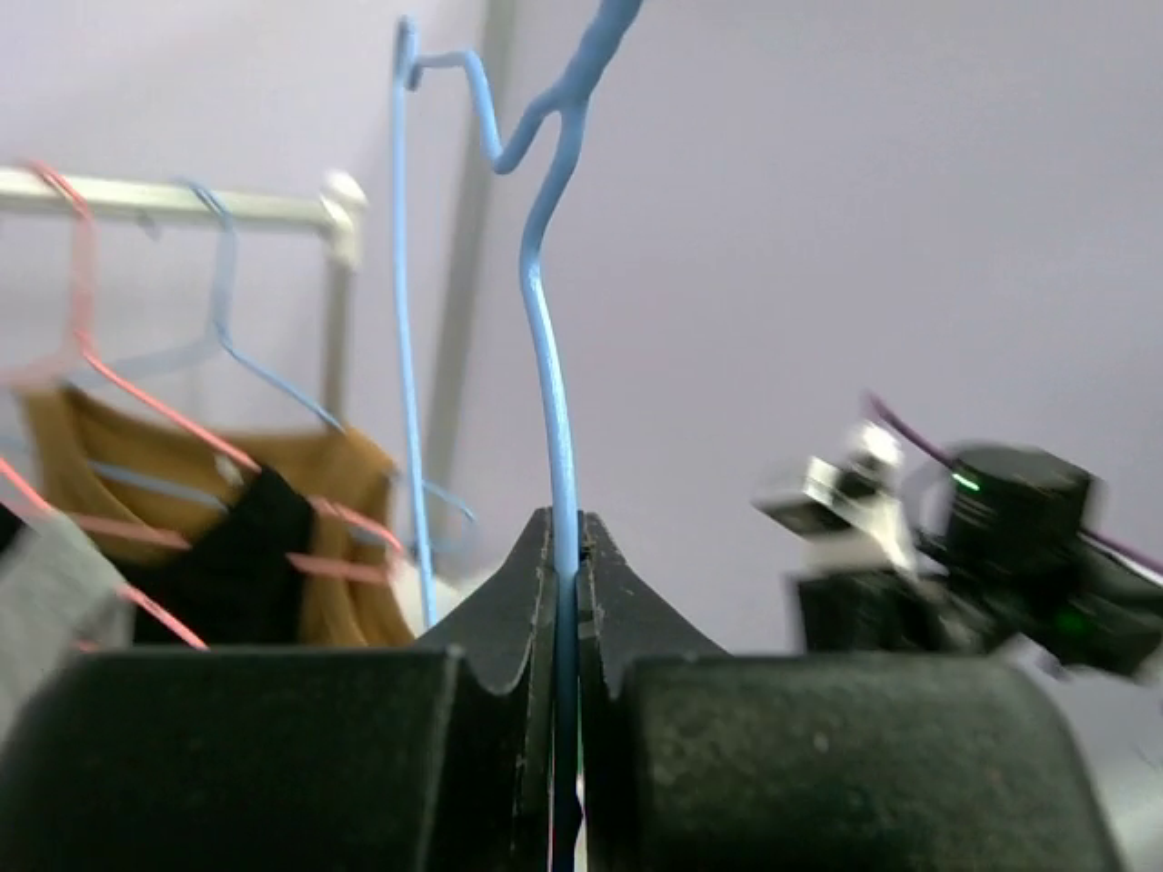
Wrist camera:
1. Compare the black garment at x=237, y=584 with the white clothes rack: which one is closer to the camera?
the black garment
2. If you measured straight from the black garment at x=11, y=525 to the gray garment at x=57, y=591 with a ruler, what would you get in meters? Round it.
0.17 m
